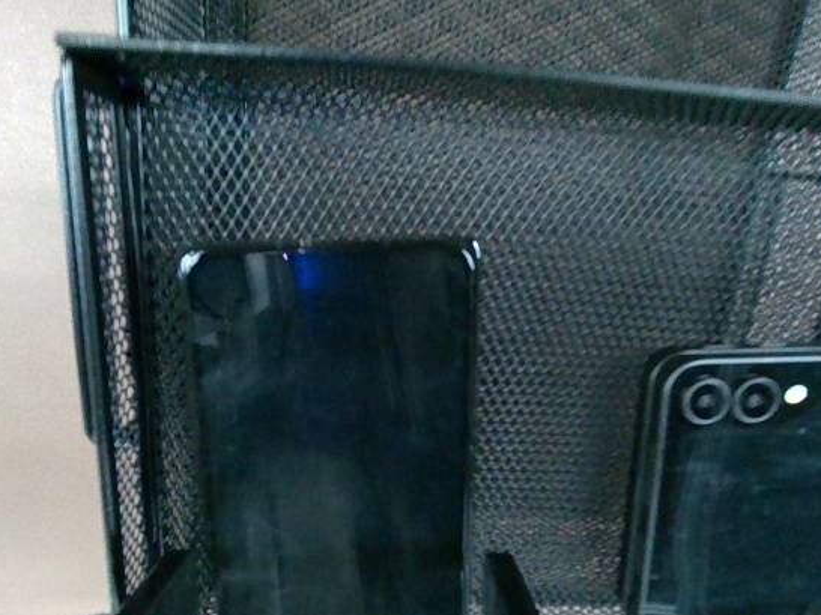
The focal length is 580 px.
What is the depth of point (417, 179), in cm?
21.0
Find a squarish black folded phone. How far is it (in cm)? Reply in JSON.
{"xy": [748, 489], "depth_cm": 15.4}
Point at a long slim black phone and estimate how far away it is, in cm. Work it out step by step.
Location: (328, 451)
Edge pixels: (200, 481), (465, 481)
Size in the image = 465 - 200 = 265 px
Physical size ~ 6.4 cm
Depth = focal length * physical size / size in the image = 580 * 6.4 / 265 = 14.0 cm
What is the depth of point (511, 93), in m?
0.124
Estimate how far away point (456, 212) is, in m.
0.220
